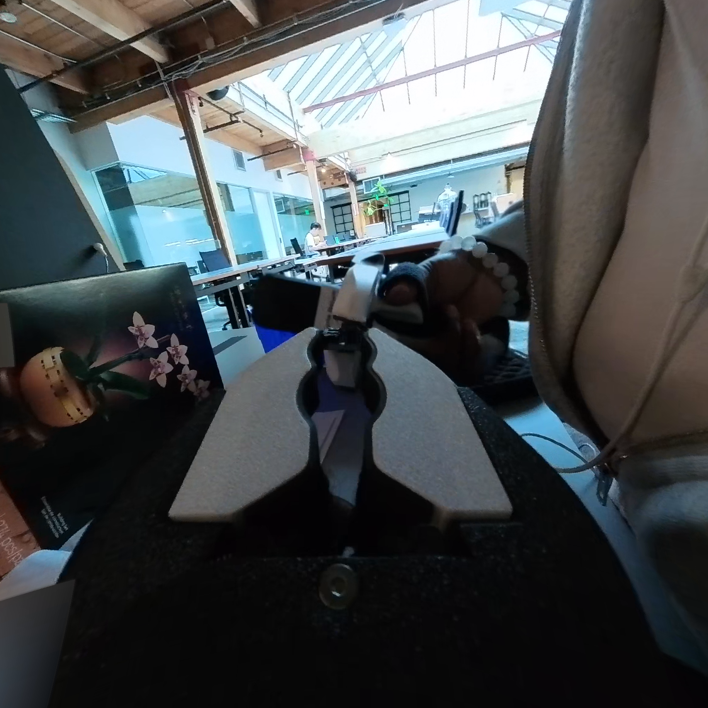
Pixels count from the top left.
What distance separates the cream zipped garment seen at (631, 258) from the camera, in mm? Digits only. 134
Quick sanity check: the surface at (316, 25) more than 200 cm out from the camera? Yep.
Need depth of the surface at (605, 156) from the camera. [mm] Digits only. 143
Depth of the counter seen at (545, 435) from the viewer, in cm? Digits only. 28.4
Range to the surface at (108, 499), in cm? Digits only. 27.8
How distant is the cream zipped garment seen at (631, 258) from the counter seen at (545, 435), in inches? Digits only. 7.5
